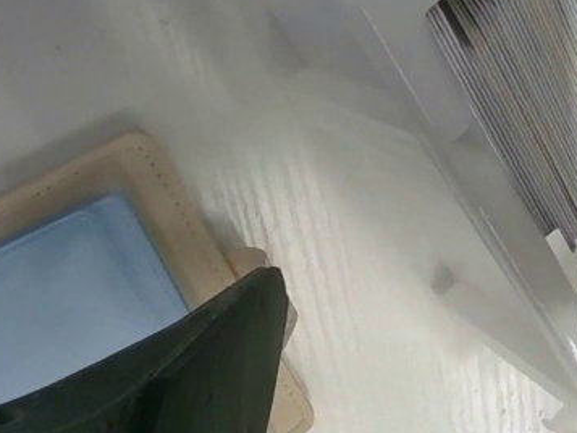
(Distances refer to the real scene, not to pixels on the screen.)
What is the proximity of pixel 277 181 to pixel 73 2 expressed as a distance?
65 mm

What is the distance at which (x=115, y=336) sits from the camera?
0.19 metres

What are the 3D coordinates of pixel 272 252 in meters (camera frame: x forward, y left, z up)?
(0.200, 0.003, -0.010)

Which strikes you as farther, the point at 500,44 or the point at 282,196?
the point at 282,196

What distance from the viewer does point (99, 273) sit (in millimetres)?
183

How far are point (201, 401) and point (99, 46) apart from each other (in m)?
0.10

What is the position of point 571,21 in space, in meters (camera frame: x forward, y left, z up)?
(0.123, -0.053, 0.037)

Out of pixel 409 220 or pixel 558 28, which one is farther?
pixel 409 220

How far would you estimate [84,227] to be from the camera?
0.585 ft

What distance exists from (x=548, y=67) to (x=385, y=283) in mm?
107

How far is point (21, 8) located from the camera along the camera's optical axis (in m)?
0.16

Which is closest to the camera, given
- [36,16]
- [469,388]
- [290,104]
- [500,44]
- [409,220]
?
[500,44]

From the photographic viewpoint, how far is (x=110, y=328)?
0.621 ft

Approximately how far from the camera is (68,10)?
0.540 ft

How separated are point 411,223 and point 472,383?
0.233ft

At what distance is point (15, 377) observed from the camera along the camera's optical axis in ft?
0.61

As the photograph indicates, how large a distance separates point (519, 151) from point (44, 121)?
10.6 cm

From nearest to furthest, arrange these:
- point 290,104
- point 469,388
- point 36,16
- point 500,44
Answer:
point 500,44
point 36,16
point 290,104
point 469,388

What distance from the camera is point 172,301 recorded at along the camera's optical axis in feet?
0.63

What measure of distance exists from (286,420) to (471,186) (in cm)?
12.1

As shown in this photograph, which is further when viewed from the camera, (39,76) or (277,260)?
(277,260)

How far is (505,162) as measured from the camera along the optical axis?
12.5 cm

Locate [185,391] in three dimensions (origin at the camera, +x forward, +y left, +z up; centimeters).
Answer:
(9.5, 1.2, -2.2)
